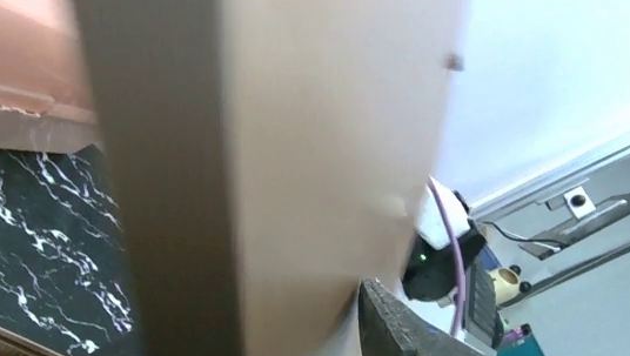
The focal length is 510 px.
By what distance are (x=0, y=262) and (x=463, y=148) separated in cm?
73.9

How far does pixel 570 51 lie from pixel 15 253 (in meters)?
0.84

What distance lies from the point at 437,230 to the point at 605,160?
506mm

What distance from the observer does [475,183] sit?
98.3 cm

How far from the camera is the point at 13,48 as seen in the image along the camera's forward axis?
468 millimetres

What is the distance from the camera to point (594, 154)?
948 mm

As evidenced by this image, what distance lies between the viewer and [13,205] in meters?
0.59

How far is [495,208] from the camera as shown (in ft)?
3.31

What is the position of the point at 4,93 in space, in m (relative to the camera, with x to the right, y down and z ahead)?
(-0.305, -0.083, 0.495)

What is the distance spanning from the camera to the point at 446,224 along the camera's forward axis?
61.6 centimetres

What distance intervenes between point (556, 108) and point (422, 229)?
1.412 ft

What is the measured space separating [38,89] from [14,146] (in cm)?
13.1

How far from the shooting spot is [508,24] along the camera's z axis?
0.79m

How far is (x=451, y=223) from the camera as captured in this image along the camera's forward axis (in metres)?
0.61

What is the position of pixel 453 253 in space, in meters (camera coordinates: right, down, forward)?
(0.170, 0.093, 0.627)

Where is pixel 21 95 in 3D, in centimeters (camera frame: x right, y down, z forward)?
(-29.9, -8.4, 51.5)

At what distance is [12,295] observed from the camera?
523 millimetres
